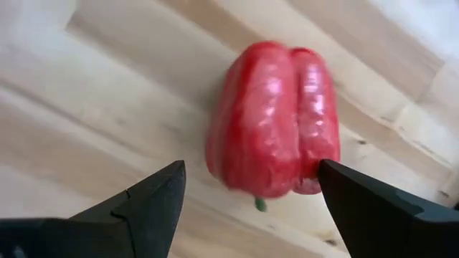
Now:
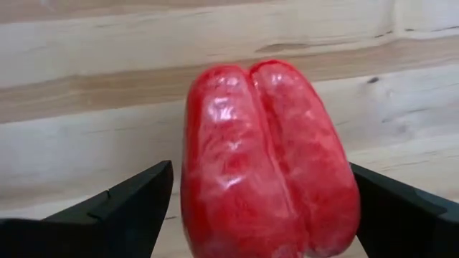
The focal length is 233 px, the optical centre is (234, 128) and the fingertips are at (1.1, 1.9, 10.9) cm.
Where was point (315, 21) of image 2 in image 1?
[357, 78]
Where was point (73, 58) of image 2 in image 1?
out of view
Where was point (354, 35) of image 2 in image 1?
[371, 105]
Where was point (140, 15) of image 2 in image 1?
out of view
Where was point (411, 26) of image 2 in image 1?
[404, 126]
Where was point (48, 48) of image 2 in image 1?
out of view
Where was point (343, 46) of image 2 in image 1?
[360, 106]
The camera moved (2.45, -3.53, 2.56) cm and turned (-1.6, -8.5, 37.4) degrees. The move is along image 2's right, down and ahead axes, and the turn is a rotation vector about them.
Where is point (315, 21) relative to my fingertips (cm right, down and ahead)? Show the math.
In image 1: (357, 78)
Lens distortion: small
With the camera's turn undone = (357, 78) rotated by (1.6, 8.5, -37.4) degrees = (339, -15)
Parallax in y = -15 - 21 = -36 px
Pixels from centre = -15 - 128 = -143 px
Depth = (focal length × move down - pixels from centre × move ahead) / parallax = (233 × (-3.53) - (-143) × 2.56) / (-36) = (-822.49 - (-366.08)) / (-36) = -456.41 / (-36) = 12.7 cm
Right of the camera = (x - centre x) × depth / focal length = (315 - 234) × 12.7 / 233 = 4.4 cm
Down from the camera = (y - centre y) × depth / focal length = (21 - 128) × 12.7 / 233 = -5.8 cm
Offset = (right, down, depth) - fingertips = (4.4, -5.8, 12.7) - (1.1, 1.9, 10.9) = (3.3, -7.7, 1.8) cm
Between the fingers? no
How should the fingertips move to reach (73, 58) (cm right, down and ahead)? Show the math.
In image 1: out of view, so can't triangulate
Depth by eye ≈ 11.1 cm
Right of the camera = (x - centre x) × depth / focal length = (73 - 234) × 11.1 / 233 = -7.7 cm
Down from the camera = (y - centre y) × depth / focal length = (58 - 128) × 11.1 / 233 = -3.3 cm
Offset = (right, down, depth) - fingertips = (-7.7, -3.3, 11.1) - (1.1, 1.9, 10.9) = (-8.8, -5.2, 0.2) cm
Between the fingers? no
